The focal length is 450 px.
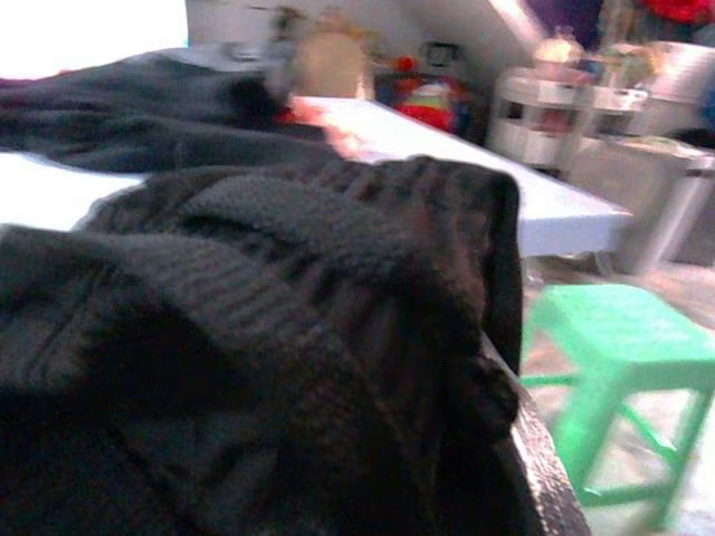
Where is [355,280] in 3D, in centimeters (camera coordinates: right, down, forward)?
(-0.1, 0.3, 6.8)

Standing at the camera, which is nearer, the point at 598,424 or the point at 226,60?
the point at 226,60

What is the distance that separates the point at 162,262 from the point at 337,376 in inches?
1.22

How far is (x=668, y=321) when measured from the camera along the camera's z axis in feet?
3.267

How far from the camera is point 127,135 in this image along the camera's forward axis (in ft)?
1.333

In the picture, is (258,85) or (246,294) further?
(258,85)

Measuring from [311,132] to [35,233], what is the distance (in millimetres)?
429

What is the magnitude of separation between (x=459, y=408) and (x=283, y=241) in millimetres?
36

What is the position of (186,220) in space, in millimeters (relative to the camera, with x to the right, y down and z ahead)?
(-28, -7, 72)

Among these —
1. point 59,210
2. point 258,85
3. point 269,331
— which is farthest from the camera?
point 258,85

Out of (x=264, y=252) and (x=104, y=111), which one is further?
(x=104, y=111)

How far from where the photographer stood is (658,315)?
1.013 metres

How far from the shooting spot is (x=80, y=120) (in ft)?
1.372

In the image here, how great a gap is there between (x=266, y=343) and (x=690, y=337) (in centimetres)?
113.6

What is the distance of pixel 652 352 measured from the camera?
862 mm

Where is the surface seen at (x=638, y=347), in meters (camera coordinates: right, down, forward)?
(0.537, 0.161, 0.870)

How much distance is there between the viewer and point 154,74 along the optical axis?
1.494 feet

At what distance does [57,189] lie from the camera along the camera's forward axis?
349 millimetres

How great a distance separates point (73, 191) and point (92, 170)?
0.195 feet

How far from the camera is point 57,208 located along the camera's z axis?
318mm

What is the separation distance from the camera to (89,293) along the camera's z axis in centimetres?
6.7

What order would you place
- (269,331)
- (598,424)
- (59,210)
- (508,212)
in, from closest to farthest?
(269,331)
(508,212)
(59,210)
(598,424)

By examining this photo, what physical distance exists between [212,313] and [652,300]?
49.22 inches
